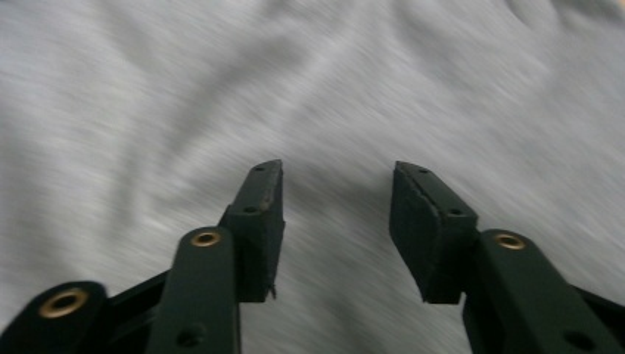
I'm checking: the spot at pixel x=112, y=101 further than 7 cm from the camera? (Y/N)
Y.
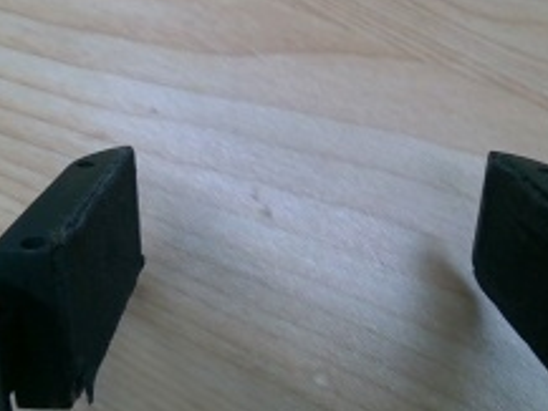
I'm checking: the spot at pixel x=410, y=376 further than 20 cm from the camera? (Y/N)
N.
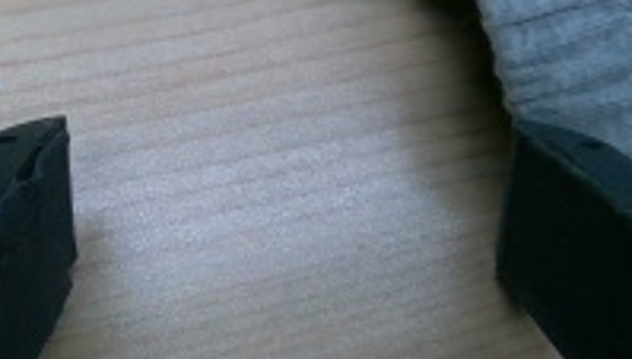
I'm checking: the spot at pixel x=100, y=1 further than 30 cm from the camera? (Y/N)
N.
